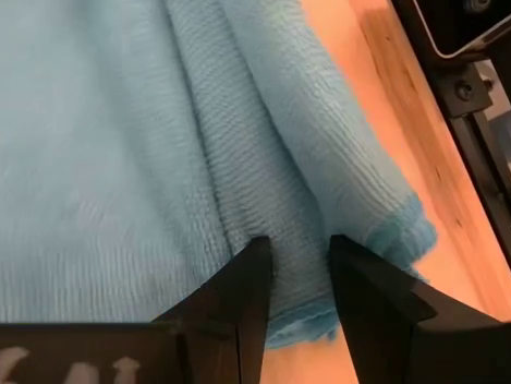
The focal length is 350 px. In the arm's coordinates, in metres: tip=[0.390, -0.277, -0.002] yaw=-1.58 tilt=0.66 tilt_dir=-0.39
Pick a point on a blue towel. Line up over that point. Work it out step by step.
Blue towel: pixel (142, 129)
Going straight down, the gripper lands at: (297, 252)
Error right in the picture ≈ -0.048 m
Error up in the picture ≈ 0.036 m
Picture right, in the arm's axes = (cos(yaw), sin(yaw)) = (cos(-1.58), sin(-1.58)) = (-0.009, -1.000)
Picture up, in the arm's axes = (-sin(yaw), cos(yaw)) = (1.000, -0.009)
Move = error right × picture right + error up × picture up = -0.048 × (-0.009, -1.000) + 0.036 × (1.000, -0.009) = (0.036, 0.048) m
Goal = tip + move = (0.390, -0.277) + (0.036, 0.048) = (0.426, -0.229) m
Distance to move = √(0.036² + 0.048²) = 0.060 m
Lined up already (within 0.02 m)? 0.060 ≥ 0.02, so no
